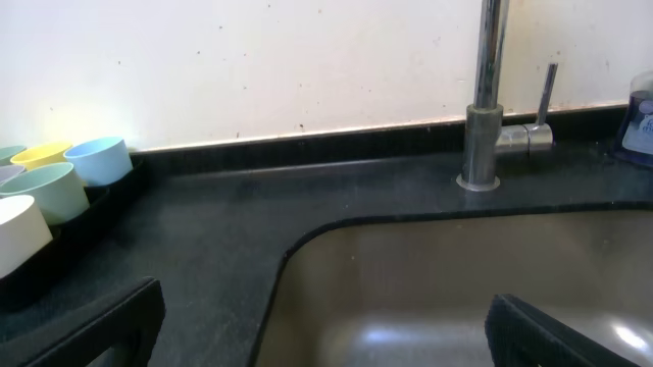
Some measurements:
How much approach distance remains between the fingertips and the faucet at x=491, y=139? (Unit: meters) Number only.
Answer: 0.289
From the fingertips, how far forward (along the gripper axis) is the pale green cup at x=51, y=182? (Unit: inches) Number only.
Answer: 10.6
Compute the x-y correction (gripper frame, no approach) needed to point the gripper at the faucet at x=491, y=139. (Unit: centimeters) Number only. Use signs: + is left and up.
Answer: [-18.1, -5.4]
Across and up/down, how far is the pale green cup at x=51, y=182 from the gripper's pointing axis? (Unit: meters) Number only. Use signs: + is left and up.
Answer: [0.325, -0.104]
